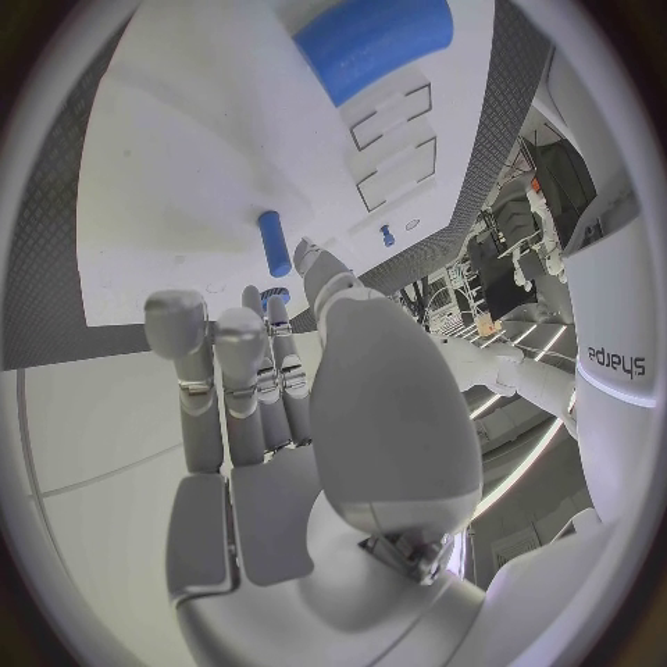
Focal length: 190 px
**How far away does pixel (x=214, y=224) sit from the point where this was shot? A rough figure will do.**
approx. 5 inches

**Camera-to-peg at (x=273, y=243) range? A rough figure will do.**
approx. 5 inches

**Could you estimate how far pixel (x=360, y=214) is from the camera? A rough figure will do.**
approx. 7 inches

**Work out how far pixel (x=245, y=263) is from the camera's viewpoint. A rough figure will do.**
approx. 7 inches

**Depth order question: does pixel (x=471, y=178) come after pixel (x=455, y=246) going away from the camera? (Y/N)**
N

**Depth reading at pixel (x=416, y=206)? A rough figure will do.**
approx. 8 inches

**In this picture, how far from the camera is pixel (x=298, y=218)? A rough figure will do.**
approx. 6 inches

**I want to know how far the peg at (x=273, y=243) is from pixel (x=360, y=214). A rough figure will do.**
approx. 4 inches

